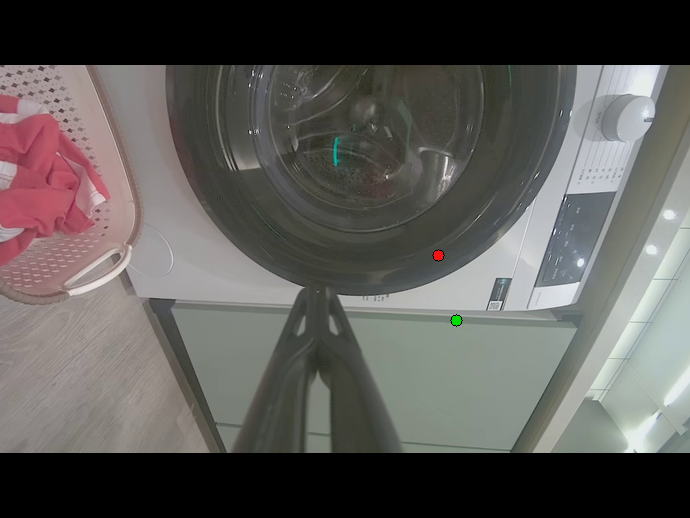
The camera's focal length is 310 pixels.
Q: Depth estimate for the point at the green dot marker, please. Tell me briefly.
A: The camera is 582 mm from the point at the green dot marker.
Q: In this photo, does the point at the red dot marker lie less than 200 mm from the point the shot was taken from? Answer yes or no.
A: No
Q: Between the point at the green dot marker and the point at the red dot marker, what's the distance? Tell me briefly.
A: approx 180 mm
